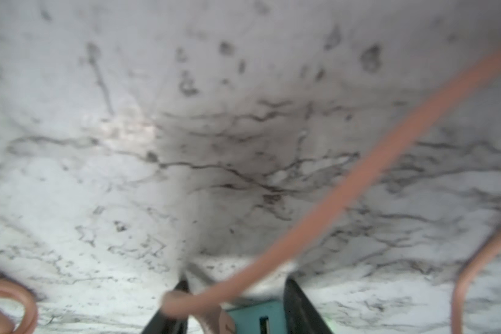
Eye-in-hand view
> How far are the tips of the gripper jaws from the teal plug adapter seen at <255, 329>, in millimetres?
Around 18 mm to the teal plug adapter seen at <255, 329>.
